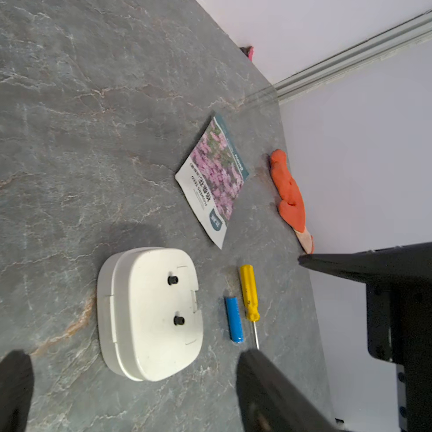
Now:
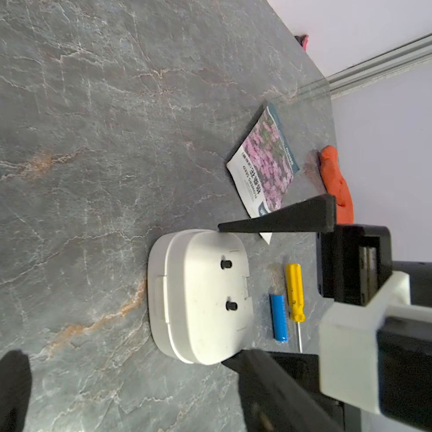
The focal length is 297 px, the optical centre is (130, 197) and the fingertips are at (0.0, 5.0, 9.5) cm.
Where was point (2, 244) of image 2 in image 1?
out of view
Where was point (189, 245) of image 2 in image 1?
[134, 265]
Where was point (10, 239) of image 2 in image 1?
out of view
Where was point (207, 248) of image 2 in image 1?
[153, 266]
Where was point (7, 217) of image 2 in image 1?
out of view
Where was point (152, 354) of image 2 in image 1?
[102, 372]
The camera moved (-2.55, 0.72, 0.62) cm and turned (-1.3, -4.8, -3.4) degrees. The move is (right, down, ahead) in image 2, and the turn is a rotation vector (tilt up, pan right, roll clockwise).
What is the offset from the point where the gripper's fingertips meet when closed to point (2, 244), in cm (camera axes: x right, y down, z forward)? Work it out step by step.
Same point in image 1: out of view, so can't triangulate
Estimated depth: about 16.3 cm
Right of the camera: about -7.0 cm
Down from the camera: about 2.4 cm
From the fingertips = (right, down, depth) - fingertips = (-7.0, 2.4, 16.3) - (0.0, 5.0, 9.5) = (-7.0, -2.6, 6.8) cm
Would closing now pinch that exact spot? no
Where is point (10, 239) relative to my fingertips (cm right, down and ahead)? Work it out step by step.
Same point in image 1: out of view, so can't triangulate
Estimated depth: about 16.6 cm
Right of the camera = (x - centre x) * depth / focal length = (10 - 130) * 16.6 / 297 = -6.7 cm
Down from the camera = (y - centre y) * depth / focal length = (239 - 197) * 16.6 / 297 = 2.3 cm
From the fingertips = (right, down, depth) - fingertips = (-6.7, 2.3, 16.6) - (0.0, 5.0, 9.5) = (-6.7, -2.7, 7.1) cm
Would closing now pinch that exact spot? no
